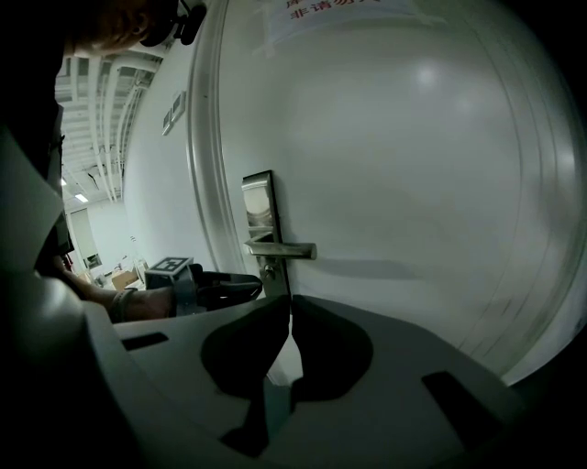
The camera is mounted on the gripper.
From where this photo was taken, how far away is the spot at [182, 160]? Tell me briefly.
Roughly 13.7 inches from the viewpoint.
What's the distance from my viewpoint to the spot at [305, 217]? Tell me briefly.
Approximately 8.9 inches.
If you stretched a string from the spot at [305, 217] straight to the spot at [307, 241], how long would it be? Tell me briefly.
Estimated: 1.7 inches.
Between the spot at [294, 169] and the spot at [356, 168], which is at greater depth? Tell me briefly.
The spot at [294, 169].
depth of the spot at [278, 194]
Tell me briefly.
9.4 inches or so.
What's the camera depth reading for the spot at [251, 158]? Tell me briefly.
Roughly 9.5 inches from the viewpoint.
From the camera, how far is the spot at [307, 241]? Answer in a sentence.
The camera is 9.4 inches from the spot at [307, 241].
